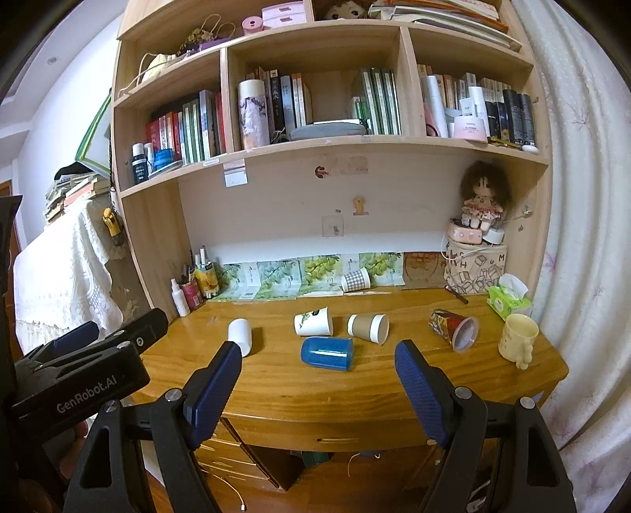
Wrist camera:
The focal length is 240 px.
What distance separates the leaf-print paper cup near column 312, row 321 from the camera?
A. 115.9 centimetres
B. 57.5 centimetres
B
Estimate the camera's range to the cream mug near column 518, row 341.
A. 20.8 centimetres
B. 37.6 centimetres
B
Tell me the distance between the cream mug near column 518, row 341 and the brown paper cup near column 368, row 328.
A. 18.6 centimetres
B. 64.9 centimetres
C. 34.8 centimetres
C
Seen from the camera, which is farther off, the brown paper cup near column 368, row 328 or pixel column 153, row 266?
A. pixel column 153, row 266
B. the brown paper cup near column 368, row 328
A
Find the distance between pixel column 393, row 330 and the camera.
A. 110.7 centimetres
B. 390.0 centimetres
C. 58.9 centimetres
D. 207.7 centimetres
C
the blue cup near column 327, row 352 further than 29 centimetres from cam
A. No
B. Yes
B
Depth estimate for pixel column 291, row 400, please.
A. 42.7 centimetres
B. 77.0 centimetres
A
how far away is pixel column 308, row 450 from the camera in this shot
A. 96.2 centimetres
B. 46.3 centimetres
B
